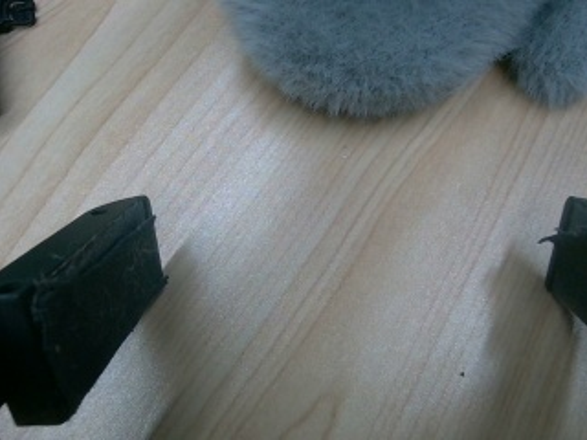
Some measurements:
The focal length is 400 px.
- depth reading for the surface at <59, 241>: 6.8 cm
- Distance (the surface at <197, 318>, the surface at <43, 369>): 3.9 cm
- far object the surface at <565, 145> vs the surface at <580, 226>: the surface at <565, 145>
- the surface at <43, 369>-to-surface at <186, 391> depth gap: 3.1 cm
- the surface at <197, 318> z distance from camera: 9.4 cm
